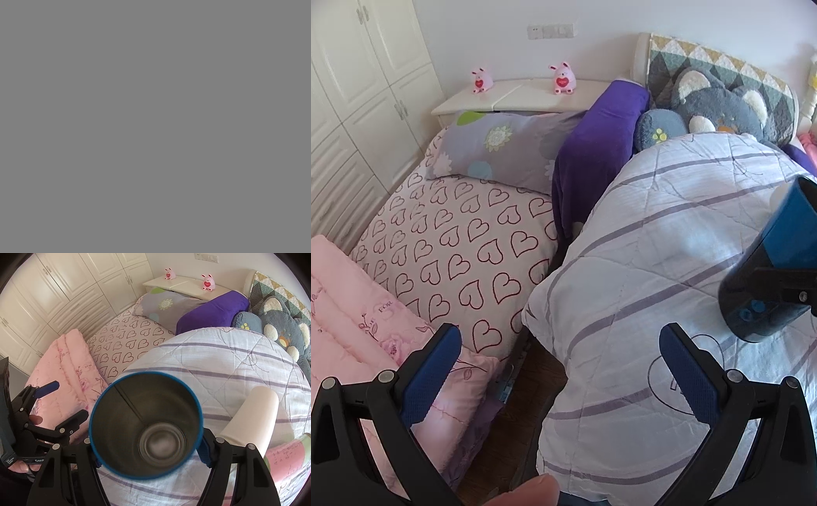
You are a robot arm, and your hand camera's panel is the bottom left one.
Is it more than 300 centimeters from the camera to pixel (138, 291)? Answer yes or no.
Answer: no
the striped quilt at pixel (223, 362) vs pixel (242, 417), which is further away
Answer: Of the striped quilt at pixel (223, 362) and pixel (242, 417), the one sitting further away is the striped quilt at pixel (223, 362).
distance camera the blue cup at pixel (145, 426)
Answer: The estimated depth of the blue cup at pixel (145, 426) from the camera is 12.2 centimeters.
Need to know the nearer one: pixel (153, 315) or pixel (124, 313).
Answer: Between pixel (124, 313) and pixel (153, 315), the nearer to the camera turns out to be pixel (153, 315).
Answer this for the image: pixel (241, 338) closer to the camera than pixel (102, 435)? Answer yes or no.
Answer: no
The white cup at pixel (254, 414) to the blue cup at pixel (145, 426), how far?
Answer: The distance of the white cup at pixel (254, 414) from the blue cup at pixel (145, 426) is about 12.0 centimeters.
